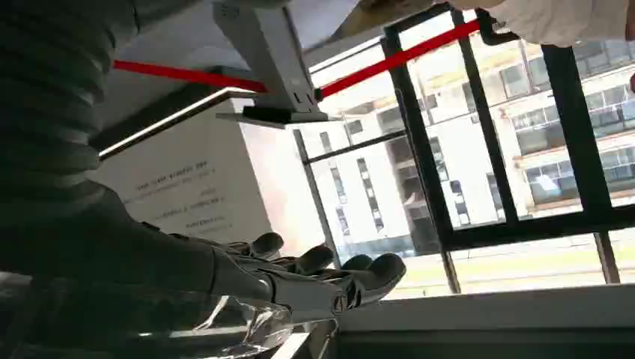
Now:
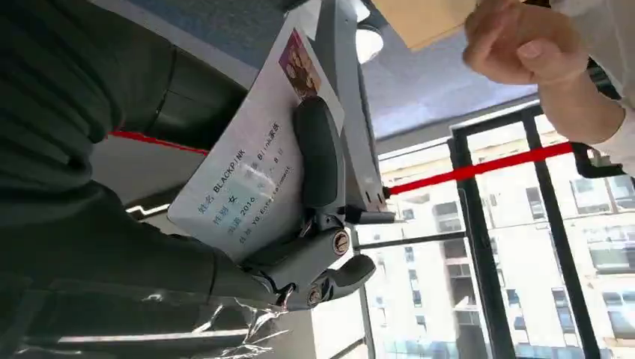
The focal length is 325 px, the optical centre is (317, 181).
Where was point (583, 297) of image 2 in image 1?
[506, 176]
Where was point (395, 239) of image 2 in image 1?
[343, 148]
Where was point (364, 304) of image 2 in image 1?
[322, 213]
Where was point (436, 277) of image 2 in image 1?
[388, 179]
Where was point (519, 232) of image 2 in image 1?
[455, 126]
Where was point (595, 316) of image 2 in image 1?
[518, 191]
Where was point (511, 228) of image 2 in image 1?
[447, 122]
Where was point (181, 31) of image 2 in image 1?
out of view
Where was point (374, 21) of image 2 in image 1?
out of view
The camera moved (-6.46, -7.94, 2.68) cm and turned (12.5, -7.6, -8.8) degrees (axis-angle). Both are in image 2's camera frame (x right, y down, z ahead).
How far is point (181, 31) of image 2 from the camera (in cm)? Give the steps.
In image 1: out of view, so can't triangulate
Depth: about 153.9 cm
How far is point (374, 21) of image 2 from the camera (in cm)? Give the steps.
In image 1: out of view, so can't triangulate
Depth: about 166.3 cm
